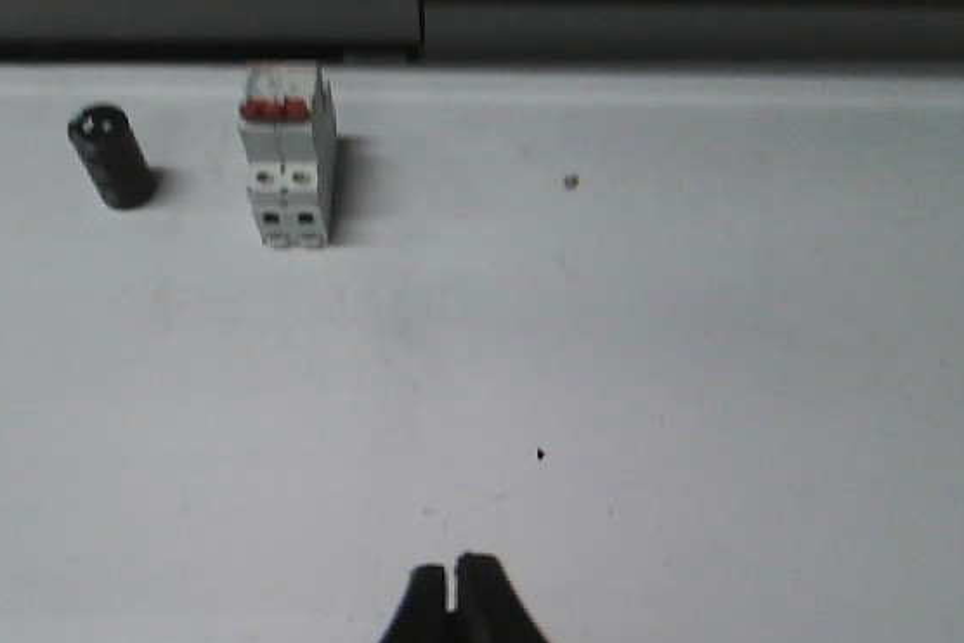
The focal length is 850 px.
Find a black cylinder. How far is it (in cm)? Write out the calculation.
Location: (101, 136)
Opposite edges: (87, 171), (136, 144)
Size in the image = √((136 - 87)² + (171 - 144)²) = 56 px
Physical size ≈ 2.8 cm
Depth = focal length · physical size / size in the image = 850 · 2.8 / 56 = 42.5 cm
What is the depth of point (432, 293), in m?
0.442
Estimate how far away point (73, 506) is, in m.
0.380
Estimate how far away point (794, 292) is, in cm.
44.2
